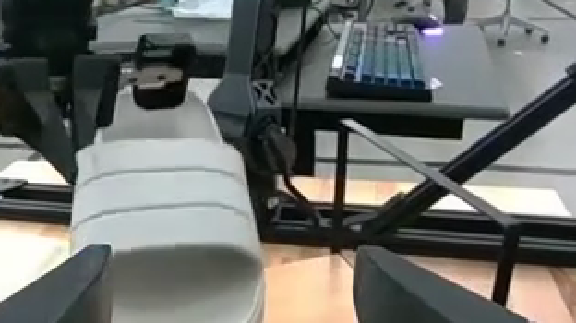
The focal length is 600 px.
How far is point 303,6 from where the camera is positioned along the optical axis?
1236 millimetres

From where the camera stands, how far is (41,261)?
0.63m

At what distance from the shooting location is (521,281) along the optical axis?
632mm

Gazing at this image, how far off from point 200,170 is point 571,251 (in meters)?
0.50

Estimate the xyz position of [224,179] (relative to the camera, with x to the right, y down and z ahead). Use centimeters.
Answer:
(-3.1, 0.9, 28.4)

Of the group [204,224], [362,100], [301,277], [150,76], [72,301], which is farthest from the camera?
[362,100]

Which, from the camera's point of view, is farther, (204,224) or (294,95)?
(294,95)

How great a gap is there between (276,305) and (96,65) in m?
0.27

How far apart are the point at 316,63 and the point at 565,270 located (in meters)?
0.57

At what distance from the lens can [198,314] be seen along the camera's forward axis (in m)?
0.26

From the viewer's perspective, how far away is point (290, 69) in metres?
1.05

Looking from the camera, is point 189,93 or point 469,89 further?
point 469,89

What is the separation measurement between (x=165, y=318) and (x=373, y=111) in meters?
0.69

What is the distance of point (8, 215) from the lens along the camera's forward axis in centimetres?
71.7

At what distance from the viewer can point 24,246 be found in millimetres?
661

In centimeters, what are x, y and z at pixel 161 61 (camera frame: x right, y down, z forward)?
(-8.2, -6.4, 37.6)

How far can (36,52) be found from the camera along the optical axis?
33.7cm

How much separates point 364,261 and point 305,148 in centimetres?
84.4

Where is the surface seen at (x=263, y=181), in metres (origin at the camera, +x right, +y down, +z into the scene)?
(-0.030, 0.022, 0.653)

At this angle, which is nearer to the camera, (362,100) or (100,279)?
(100,279)

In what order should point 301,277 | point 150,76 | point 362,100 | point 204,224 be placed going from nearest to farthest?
point 204,224 < point 150,76 < point 301,277 < point 362,100

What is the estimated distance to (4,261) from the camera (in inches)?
24.84

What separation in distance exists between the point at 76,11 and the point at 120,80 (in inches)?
2.05
